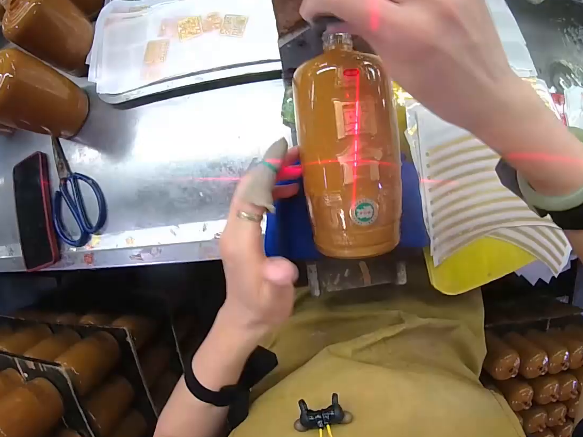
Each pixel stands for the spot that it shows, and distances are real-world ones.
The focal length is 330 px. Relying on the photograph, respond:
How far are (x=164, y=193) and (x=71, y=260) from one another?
17.8cm

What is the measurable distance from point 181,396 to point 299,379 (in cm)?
14.5

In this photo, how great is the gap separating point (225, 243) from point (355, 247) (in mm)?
104

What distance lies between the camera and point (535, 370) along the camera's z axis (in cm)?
57.9

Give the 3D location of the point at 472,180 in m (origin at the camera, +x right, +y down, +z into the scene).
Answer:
(0.207, -0.044, 0.335)

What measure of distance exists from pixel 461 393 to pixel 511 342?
0.687m

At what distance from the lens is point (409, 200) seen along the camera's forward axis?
0.322m

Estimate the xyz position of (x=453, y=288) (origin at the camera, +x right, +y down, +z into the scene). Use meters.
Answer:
(0.189, 0.083, 0.347)

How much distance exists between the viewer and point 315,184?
0.847ft

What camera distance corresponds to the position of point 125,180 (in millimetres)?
375

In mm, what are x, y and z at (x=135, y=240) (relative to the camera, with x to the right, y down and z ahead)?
(-192, 27, 371)

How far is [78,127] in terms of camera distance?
1.212 feet

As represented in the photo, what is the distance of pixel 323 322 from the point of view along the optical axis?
1.305ft

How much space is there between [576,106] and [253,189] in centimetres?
46.7

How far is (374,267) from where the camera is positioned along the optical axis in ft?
1.128

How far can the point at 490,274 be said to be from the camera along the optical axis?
0.340m

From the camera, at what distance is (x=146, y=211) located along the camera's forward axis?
1.226 ft
